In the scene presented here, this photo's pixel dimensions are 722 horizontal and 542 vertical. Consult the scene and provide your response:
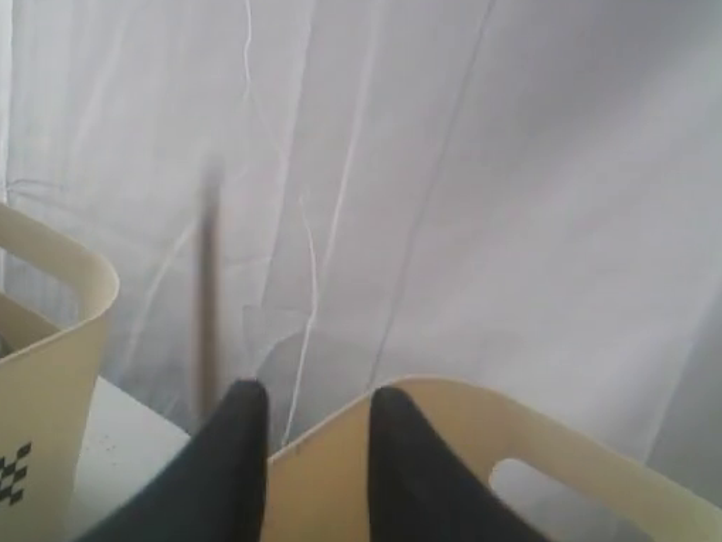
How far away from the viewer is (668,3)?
319mm

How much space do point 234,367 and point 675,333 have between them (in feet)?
1.04

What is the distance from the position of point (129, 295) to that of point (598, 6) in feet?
1.37

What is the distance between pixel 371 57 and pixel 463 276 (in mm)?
138

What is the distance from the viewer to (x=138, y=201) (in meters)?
0.54

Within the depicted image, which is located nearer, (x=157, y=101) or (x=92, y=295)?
(x=92, y=295)

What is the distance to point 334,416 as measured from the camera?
251 millimetres

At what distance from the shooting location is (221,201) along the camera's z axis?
19.35 inches

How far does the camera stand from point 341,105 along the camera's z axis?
0.42 metres

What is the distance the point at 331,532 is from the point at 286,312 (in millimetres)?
236

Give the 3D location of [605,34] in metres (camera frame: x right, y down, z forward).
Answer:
(0.115, -0.112, 0.335)

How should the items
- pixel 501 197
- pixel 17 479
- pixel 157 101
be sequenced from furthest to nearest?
1. pixel 157 101
2. pixel 501 197
3. pixel 17 479

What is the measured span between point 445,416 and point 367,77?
0.650ft

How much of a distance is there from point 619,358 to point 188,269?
31.2cm

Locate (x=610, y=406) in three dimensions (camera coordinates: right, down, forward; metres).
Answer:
(0.136, 0.074, 0.396)

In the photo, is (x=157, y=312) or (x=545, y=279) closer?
(x=545, y=279)

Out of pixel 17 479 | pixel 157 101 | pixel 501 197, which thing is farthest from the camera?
pixel 157 101

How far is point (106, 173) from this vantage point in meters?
0.54

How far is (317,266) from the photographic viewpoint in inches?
18.46

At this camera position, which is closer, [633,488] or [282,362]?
[633,488]

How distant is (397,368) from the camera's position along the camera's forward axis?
1.523 ft

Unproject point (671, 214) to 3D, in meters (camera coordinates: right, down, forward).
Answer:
(0.150, -0.028, 0.349)

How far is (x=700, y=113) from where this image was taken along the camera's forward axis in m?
0.33
